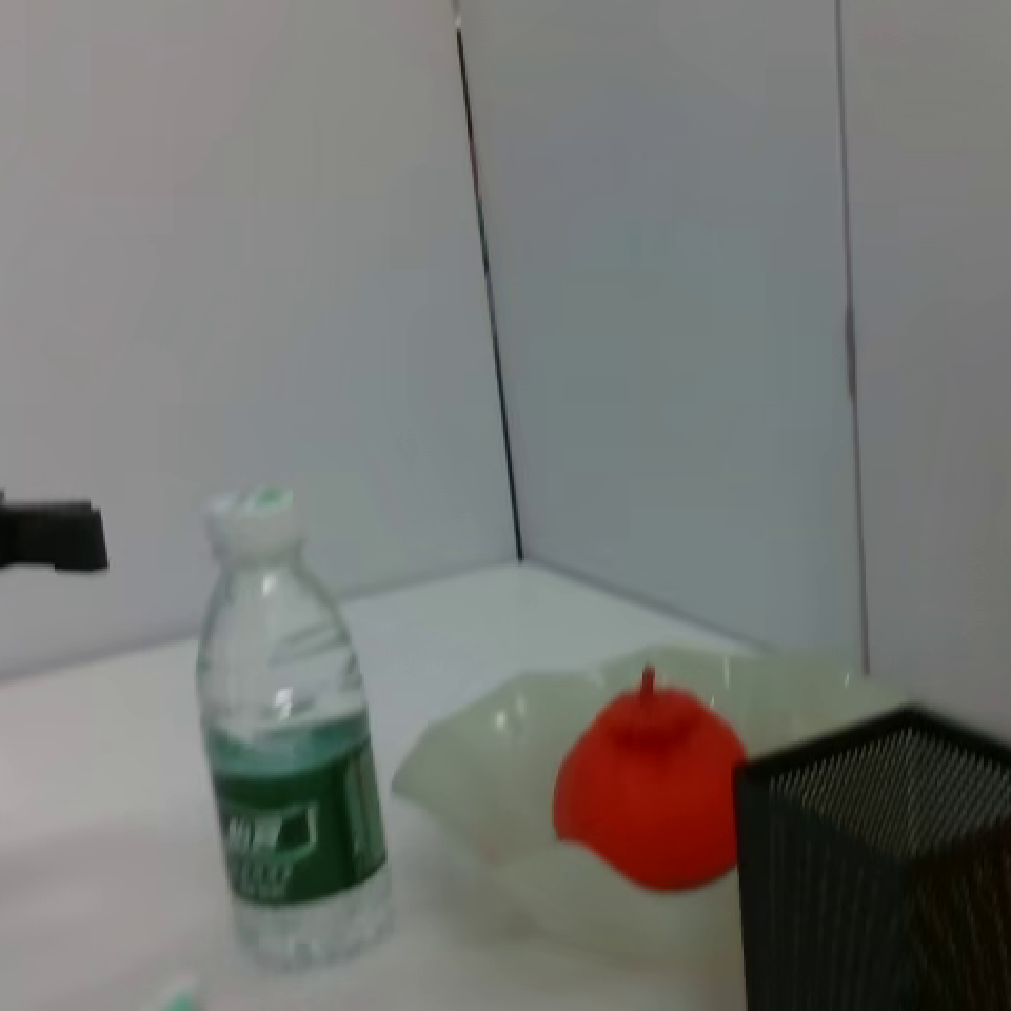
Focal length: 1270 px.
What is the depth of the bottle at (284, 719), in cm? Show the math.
Physical span ≈ 17.8 cm
Opposite edges: (254, 489), (317, 963)
Span in the image = √((317 - 254)² + (963 - 489)²) = 478 px
Depth = focal length · physical span / span in the image = 1270 · 17.8 / 478 = 47.3 cm
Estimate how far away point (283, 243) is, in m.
0.898
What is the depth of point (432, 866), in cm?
55.1
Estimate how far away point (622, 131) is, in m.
0.795
